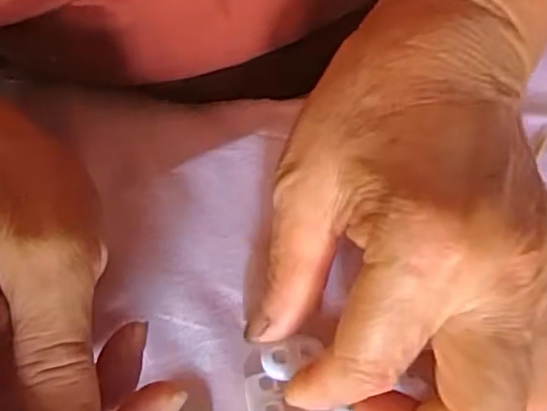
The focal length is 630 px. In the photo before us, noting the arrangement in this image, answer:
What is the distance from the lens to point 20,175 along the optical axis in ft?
0.60

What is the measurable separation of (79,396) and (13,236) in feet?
0.16

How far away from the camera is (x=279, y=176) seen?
202 mm

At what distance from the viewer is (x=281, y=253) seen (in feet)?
0.68

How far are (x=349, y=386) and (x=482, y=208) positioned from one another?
6.2 cm

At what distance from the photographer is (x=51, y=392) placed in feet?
0.54

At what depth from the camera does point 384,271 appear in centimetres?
16.7

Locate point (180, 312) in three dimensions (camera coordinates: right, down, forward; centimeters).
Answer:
(-3.5, 4.0, 23.1)

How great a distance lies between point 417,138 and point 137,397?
11.2 cm

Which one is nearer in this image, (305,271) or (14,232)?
(14,232)

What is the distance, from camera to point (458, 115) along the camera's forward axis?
180 mm

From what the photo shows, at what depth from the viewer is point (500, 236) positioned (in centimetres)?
16.4

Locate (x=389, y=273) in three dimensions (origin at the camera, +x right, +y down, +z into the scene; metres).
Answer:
(0.030, 0.018, 0.166)

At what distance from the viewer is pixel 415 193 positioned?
0.540 ft

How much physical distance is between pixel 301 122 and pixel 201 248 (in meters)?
0.07

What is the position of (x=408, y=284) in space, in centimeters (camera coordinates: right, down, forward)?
(3.5, 2.1, 16.5)

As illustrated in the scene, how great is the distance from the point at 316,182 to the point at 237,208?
0.06m

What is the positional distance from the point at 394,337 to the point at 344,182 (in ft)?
0.15

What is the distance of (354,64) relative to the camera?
0.630ft
